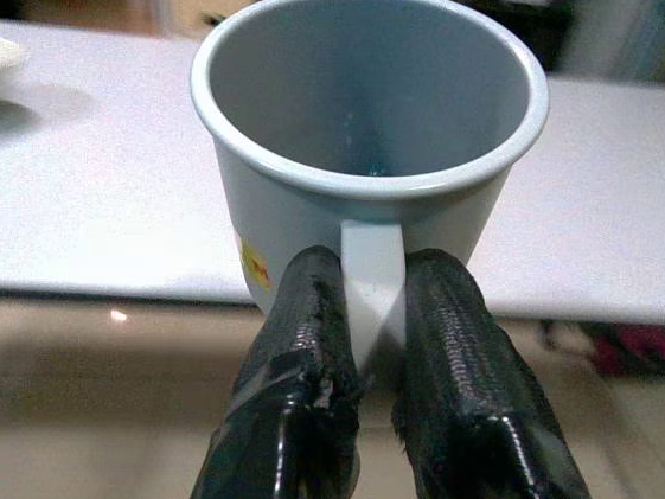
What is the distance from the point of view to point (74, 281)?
0.30 meters

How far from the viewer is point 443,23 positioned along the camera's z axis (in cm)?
12.1

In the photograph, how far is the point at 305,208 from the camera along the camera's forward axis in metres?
0.09

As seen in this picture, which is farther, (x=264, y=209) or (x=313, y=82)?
(x=313, y=82)

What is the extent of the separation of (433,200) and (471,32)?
0.06 meters

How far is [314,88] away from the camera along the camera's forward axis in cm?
14.3

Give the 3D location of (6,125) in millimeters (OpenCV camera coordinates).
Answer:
(-330, -126, 482)

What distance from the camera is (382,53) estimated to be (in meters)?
0.14

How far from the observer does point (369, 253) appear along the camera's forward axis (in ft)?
0.28

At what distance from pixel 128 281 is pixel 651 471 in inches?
41.15

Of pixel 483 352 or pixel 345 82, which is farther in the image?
pixel 345 82

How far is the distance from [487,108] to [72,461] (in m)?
0.96

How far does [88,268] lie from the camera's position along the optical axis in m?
0.31

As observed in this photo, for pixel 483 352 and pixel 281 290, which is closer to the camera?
pixel 483 352

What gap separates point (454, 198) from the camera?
86 millimetres

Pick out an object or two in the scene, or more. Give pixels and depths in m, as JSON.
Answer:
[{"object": "mug", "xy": [368, 151], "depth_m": 0.163}]

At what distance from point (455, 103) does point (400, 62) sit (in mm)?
21

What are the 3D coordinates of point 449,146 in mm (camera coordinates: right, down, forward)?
(34, -30, 140)
